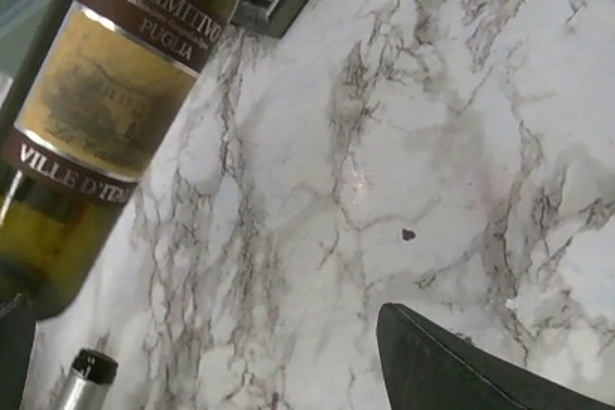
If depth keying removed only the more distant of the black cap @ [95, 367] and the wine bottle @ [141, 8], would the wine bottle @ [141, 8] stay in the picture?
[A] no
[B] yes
[B]
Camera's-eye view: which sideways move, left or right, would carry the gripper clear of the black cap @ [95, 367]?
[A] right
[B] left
[A]
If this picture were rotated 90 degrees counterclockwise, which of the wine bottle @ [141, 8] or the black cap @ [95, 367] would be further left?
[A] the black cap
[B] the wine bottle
[B]
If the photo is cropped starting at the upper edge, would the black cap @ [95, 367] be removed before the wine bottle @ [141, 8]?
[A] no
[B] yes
[A]
